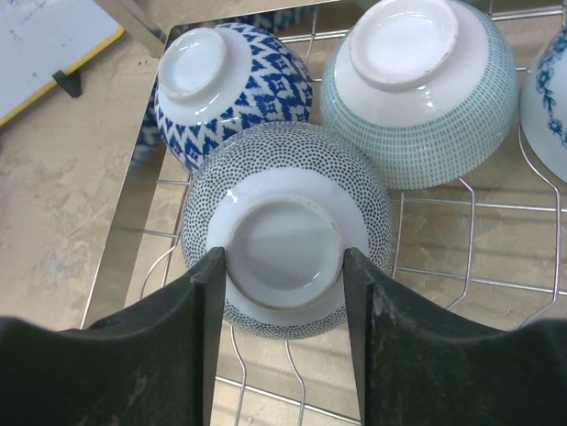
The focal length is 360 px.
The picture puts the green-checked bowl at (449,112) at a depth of 167mm.
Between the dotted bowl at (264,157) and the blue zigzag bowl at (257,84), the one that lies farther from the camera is the blue zigzag bowl.
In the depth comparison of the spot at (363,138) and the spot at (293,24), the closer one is the spot at (363,138).
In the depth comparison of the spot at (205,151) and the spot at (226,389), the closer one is the spot at (205,151).
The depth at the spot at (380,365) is 83mm.
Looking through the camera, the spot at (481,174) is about 238mm away.
